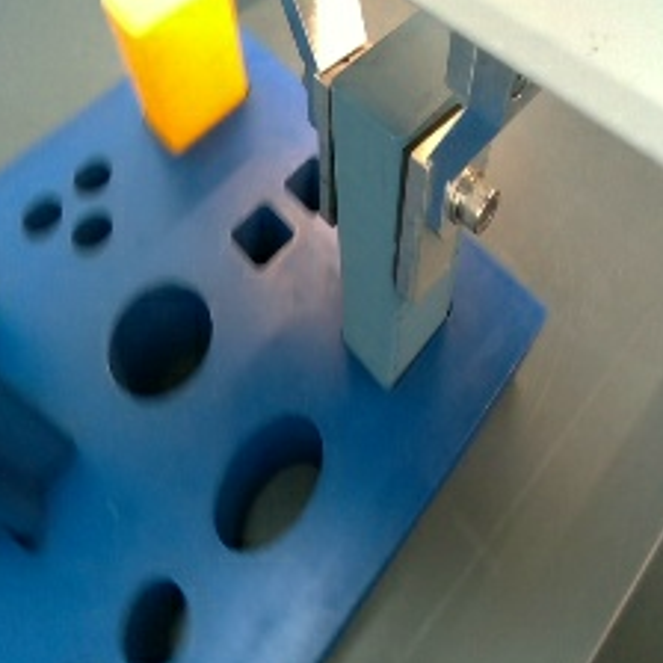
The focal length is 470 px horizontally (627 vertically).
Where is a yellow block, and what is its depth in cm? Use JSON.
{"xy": [179, 36], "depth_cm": 20.5}
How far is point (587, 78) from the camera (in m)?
0.066
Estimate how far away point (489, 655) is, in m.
0.193
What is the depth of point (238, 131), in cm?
23.9
